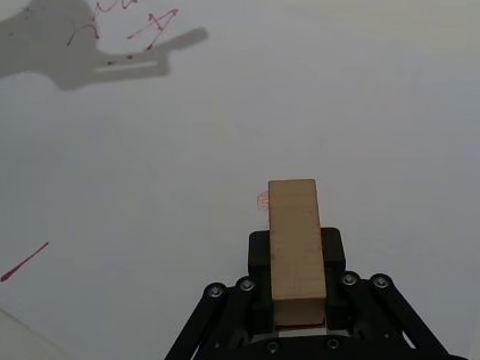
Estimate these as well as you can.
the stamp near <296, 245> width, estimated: 1.8 centimeters
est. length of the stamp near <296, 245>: 5.1 centimeters
